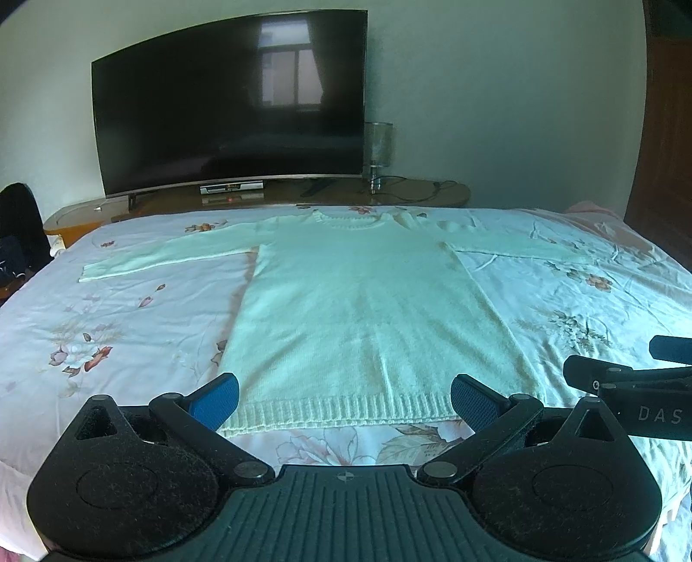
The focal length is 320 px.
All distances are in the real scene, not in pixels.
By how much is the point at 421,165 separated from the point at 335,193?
1.570ft

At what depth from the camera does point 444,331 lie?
0.40 metres

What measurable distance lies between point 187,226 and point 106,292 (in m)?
0.30

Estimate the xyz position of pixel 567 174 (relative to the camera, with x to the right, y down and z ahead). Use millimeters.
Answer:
(1201, -680, 1364)

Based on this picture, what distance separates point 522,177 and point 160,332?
5.473 ft

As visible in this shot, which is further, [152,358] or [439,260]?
[439,260]

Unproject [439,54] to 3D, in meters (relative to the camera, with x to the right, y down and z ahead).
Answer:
(0.415, -1.095, 1.101)

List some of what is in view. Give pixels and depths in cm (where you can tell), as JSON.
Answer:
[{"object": "large dark TV", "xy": [229, 108], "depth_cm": 102.0}, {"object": "wooden console", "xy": [389, 195], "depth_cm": 120.4}, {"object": "dark bag", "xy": [17, 225]}, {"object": "floral sheet", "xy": [108, 329], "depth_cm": 37.9}, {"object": "glass lamp", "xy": [379, 147]}, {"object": "pale white knit sweater", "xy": [359, 311], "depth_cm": 43.3}]

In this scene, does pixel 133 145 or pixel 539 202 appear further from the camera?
pixel 539 202

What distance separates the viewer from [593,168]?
1325mm

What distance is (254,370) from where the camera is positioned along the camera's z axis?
33.6cm

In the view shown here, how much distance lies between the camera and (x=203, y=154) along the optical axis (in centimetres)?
111.5

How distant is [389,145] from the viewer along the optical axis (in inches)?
50.00

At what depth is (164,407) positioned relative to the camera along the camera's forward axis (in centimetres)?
8.6

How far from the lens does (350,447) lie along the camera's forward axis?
0.871ft

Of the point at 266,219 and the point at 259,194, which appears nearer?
the point at 266,219

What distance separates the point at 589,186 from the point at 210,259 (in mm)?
1926

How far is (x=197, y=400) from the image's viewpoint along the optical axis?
106 millimetres
